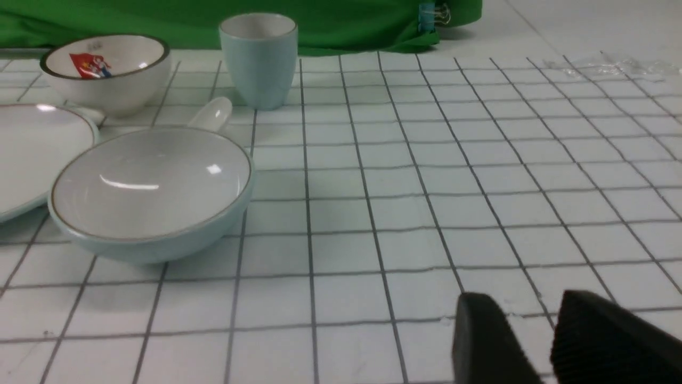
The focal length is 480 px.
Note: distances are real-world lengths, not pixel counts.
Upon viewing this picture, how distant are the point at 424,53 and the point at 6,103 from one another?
18.35 inches

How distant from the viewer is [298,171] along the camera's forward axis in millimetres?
413

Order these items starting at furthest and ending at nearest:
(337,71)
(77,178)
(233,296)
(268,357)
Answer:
(337,71) → (77,178) → (233,296) → (268,357)

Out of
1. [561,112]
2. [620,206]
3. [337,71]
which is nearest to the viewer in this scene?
[620,206]

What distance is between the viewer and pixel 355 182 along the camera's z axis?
40.3 centimetres

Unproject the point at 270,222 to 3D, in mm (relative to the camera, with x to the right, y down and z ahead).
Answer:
(-60, 16, 360)

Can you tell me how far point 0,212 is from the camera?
0.335m

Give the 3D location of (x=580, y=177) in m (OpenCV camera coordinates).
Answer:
(0.198, -0.020, 0.418)

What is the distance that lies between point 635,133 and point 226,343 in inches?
17.07

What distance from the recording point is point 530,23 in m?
0.739

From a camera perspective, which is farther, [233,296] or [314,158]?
[314,158]

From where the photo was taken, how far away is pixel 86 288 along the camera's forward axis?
30.5 cm

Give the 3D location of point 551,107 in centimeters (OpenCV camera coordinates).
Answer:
(21.6, -10.0, 52.1)

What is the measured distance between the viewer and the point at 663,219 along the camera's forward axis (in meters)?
0.377

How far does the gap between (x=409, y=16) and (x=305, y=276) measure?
437mm

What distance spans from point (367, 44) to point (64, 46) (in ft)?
1.144

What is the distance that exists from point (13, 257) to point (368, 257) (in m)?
0.238

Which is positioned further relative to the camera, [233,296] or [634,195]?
[634,195]

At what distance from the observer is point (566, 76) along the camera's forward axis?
58.7 cm

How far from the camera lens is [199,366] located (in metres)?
0.265

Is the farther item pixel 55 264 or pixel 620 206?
pixel 620 206

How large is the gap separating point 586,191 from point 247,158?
27.6 cm

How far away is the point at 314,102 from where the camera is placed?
517 millimetres
